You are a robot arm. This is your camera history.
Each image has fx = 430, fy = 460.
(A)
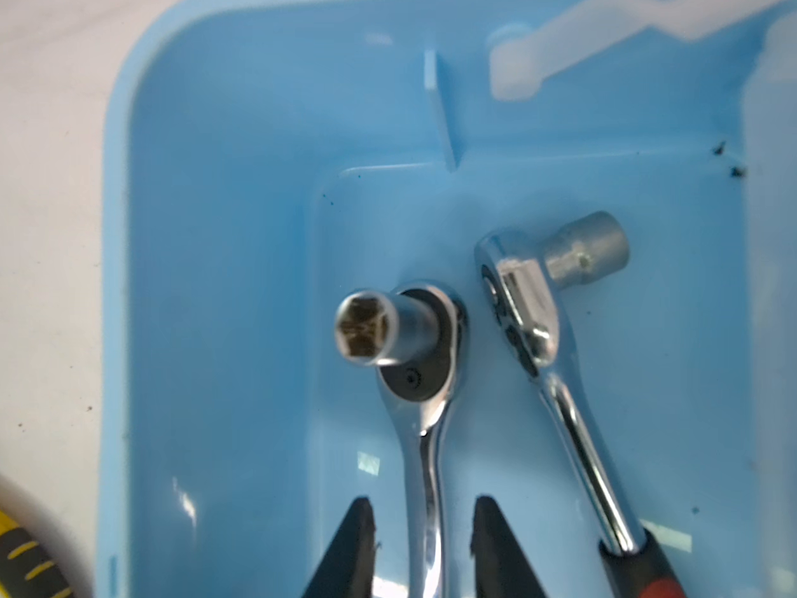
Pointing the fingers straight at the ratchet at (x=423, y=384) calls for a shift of 0.00 m to the right and 0.01 m up.
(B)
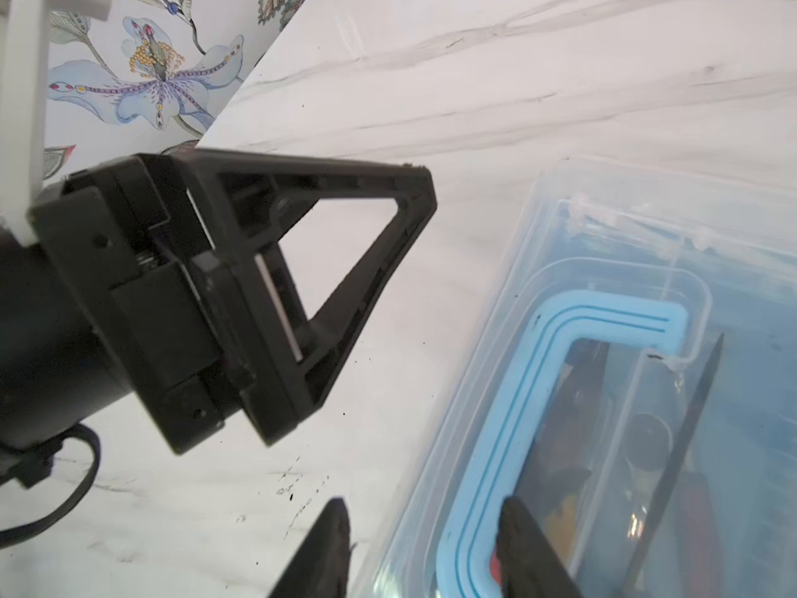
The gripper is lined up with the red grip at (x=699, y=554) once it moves 0.15 m to the right and 0.13 m down.
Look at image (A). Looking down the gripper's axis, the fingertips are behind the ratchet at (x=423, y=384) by 0.03 m.
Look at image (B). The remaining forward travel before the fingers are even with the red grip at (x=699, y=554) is 0.08 m.
